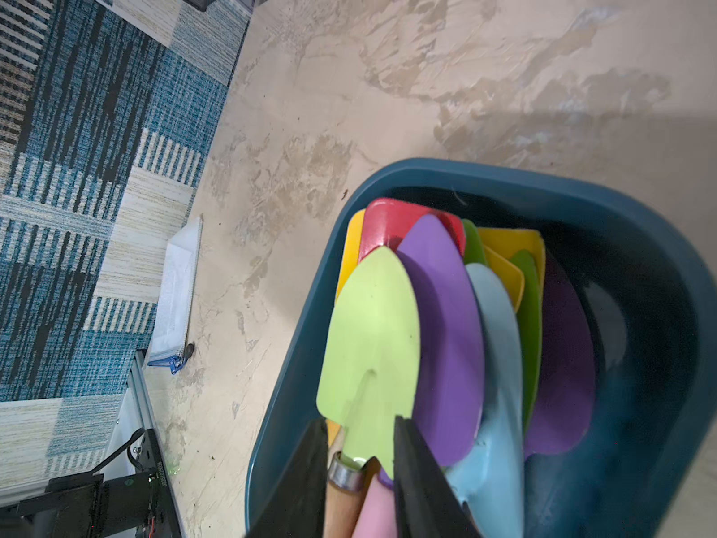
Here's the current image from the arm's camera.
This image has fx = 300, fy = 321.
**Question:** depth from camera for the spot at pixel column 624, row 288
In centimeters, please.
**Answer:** about 13.6 cm

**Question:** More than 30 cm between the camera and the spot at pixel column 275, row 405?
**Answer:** no

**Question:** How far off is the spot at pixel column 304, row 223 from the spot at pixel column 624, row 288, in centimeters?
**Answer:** about 26.7 cm

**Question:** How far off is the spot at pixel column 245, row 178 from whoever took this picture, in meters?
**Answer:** about 0.457 m

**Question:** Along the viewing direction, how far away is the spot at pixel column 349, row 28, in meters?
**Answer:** about 0.340 m

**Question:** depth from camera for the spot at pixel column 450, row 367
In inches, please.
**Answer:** about 4.5 in

